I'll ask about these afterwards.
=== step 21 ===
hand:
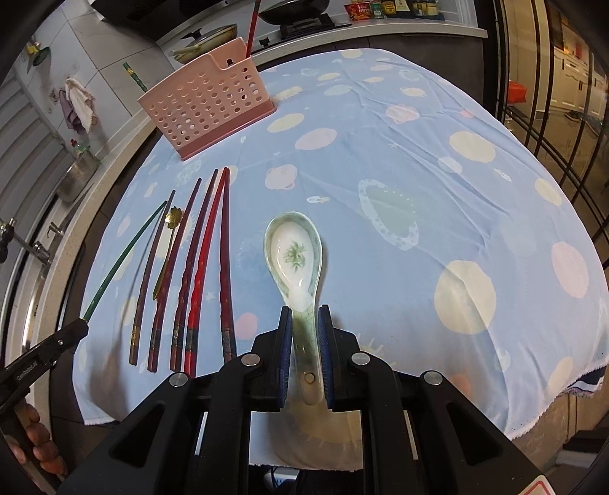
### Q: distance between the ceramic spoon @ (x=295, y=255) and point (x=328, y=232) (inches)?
Roughly 1.4 inches in a straight line.

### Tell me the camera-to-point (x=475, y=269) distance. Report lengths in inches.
That's 4.8 inches.

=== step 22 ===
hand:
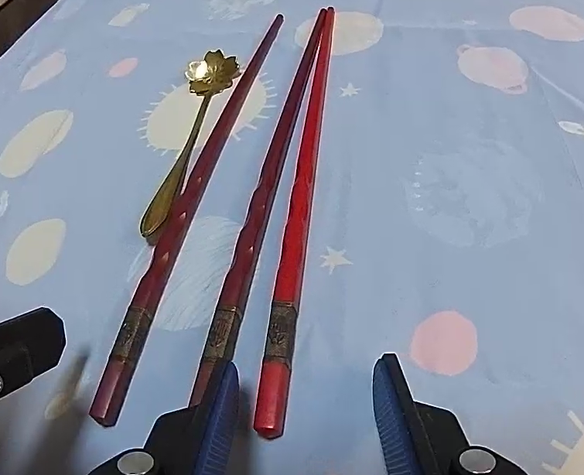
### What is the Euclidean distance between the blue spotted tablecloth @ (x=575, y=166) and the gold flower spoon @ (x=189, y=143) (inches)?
It comes to 6.4 inches.

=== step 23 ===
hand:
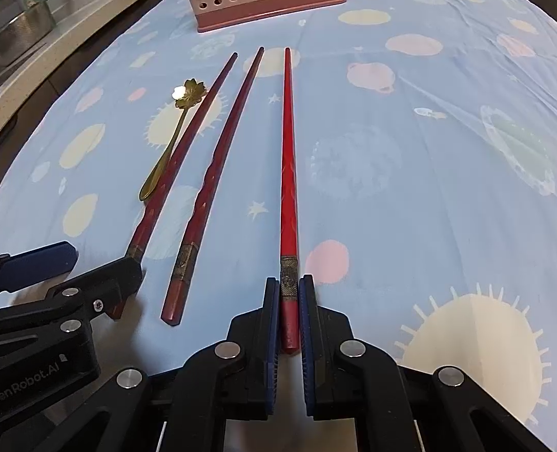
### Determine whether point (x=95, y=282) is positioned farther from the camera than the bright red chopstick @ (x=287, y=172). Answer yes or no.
No.

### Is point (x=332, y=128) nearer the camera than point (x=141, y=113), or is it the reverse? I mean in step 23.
point (x=332, y=128)

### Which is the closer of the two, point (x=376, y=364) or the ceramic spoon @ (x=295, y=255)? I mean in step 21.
Point (x=376, y=364) is closer.

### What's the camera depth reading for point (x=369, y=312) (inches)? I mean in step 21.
Point (x=369, y=312) sits about 5.3 inches away.

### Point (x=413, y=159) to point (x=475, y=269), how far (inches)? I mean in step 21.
Close to 4.5 inches.

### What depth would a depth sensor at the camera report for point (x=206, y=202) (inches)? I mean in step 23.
About 6.5 inches from the camera.

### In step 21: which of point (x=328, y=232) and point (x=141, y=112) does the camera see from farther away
Point (x=141, y=112), I'd say.

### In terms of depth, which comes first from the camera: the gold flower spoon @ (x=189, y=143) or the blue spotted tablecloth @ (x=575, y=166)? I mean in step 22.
Closer: the blue spotted tablecloth

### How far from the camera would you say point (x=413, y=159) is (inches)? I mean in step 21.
About 7.3 inches from the camera.

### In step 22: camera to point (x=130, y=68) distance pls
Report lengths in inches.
Estimated at 10.7 inches.

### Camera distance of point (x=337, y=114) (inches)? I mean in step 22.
8.0 inches.

